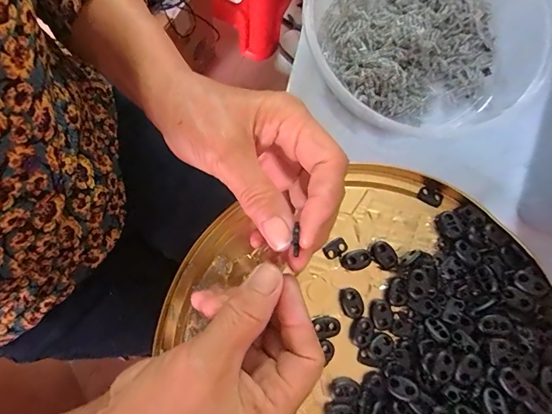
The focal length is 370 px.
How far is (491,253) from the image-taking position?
298 millimetres

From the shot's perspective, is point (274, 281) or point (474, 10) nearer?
point (274, 281)

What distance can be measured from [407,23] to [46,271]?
36.3cm

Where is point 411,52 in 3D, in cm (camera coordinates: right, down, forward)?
(10.6, -12.3, 31.1)

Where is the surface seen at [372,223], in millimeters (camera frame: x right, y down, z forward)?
(76, 13, 307)

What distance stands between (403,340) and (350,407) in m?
0.063

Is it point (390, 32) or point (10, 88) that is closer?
point (10, 88)

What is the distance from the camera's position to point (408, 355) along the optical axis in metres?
0.282

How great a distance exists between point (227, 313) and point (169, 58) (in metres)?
0.165

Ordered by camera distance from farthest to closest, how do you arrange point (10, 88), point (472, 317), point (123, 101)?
point (123, 101) → point (472, 317) → point (10, 88)

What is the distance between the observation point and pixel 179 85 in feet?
0.732

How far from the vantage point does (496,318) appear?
0.279 metres

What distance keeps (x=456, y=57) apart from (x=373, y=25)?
0.074 metres

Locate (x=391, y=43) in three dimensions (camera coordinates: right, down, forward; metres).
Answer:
(0.090, -0.130, 0.307)

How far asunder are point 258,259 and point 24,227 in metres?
0.180

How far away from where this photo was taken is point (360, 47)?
0.314m

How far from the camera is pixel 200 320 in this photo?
281mm

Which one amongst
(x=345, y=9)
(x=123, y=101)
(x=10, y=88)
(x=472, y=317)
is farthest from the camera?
(x=123, y=101)

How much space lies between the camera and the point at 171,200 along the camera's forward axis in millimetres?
488

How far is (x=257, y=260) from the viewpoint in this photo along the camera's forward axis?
292mm

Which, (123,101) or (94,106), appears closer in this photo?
(94,106)

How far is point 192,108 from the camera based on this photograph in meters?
0.211

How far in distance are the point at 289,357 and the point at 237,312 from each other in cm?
4.0
